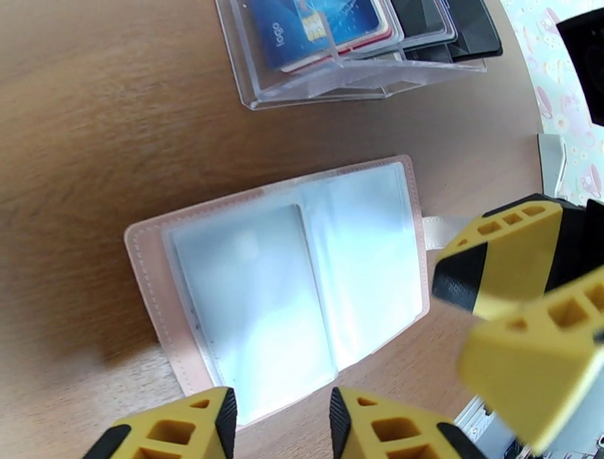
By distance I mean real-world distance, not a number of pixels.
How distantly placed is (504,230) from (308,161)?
9.2 cm

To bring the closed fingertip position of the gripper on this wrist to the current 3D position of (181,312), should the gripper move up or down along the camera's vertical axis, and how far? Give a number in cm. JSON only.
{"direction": "up", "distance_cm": 1.8}

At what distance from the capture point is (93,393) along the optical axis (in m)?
0.101

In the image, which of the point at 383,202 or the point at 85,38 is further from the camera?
the point at 383,202

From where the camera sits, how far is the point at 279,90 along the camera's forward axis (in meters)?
0.123

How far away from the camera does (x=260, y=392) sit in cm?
13.7

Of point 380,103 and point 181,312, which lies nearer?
point 181,312

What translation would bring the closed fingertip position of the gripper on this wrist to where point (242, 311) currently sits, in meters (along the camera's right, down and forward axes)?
(-0.022, -0.018, 0.040)

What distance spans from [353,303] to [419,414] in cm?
9.6

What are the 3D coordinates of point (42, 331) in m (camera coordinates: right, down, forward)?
(-0.096, 0.036, 0.090)

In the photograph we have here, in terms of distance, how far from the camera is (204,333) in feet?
0.406

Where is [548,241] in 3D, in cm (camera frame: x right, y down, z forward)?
(9.8, 0.1, 8.8)

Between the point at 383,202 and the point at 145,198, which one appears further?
the point at 383,202

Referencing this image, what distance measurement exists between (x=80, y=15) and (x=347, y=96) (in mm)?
140

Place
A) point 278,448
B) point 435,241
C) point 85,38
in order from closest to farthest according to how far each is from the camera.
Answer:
point 85,38 < point 278,448 < point 435,241

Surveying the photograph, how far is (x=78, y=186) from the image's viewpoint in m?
0.097

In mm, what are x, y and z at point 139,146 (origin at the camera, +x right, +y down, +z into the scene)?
(-57, -34, 108)

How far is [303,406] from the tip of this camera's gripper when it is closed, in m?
0.077

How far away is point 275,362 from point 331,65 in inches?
4.97

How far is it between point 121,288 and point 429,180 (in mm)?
187

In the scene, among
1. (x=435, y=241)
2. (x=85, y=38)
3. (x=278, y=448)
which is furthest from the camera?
(x=435, y=241)

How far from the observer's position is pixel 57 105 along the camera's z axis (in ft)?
0.288

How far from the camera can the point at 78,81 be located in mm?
91

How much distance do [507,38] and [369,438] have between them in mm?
539

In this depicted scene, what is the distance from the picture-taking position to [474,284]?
0.328 ft

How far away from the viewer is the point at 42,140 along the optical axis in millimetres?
86

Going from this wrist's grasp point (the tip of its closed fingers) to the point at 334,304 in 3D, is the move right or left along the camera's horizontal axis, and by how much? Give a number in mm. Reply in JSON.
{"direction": "right", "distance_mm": 20}
